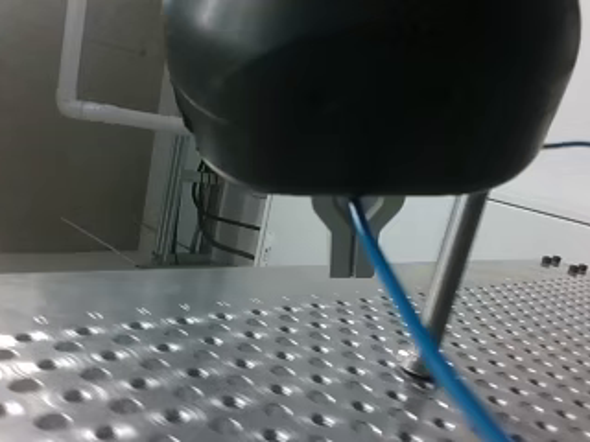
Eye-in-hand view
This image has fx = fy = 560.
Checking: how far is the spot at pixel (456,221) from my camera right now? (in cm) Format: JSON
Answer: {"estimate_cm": 21.5}
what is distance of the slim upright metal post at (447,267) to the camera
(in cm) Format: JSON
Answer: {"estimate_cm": 21.6}
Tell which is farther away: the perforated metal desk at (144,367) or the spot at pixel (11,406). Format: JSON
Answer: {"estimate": "perforated metal desk at (144,367)"}
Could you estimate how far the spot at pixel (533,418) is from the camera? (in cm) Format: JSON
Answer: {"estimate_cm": 20.6}
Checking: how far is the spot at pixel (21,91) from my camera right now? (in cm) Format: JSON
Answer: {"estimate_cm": 215.0}
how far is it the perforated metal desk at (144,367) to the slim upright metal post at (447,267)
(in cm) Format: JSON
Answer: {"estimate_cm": 11.7}
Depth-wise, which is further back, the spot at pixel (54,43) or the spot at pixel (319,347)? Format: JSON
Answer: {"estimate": "spot at pixel (54,43)"}
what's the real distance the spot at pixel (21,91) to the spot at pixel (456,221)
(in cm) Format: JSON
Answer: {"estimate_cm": 227.1}
